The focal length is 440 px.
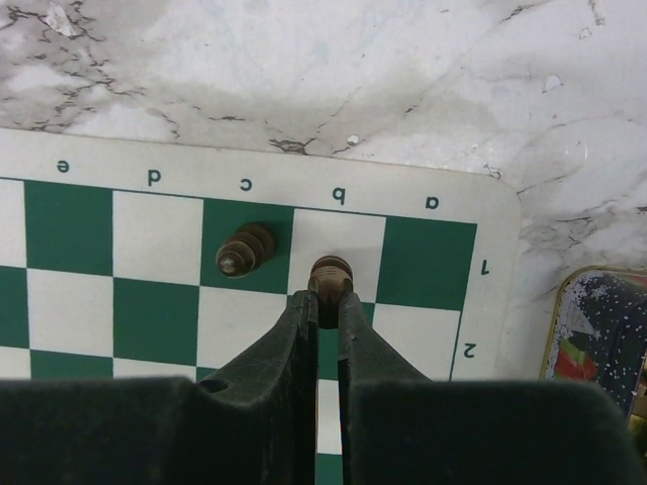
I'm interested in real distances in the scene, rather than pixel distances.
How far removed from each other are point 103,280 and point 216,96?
0.091 meters

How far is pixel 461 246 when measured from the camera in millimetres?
178

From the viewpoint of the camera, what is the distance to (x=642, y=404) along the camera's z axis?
0.546 feet

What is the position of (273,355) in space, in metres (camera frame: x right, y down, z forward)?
(-0.010, 0.023, 0.090)

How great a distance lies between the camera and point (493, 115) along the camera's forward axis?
0.168 meters

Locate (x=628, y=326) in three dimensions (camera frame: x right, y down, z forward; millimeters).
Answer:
(98, 27, 134)

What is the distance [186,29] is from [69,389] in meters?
0.167

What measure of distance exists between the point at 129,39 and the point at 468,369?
0.631 ft

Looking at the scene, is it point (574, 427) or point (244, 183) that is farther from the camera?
point (244, 183)

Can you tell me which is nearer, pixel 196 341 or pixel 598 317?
pixel 598 317

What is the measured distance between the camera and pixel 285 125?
17.4 centimetres

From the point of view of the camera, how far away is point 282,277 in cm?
18.5

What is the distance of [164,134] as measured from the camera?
0.584ft

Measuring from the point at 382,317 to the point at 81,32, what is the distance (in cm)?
16.4

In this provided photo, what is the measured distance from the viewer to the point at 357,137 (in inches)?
6.83

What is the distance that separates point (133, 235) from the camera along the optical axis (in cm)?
18.6

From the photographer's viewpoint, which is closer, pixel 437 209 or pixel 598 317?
pixel 598 317
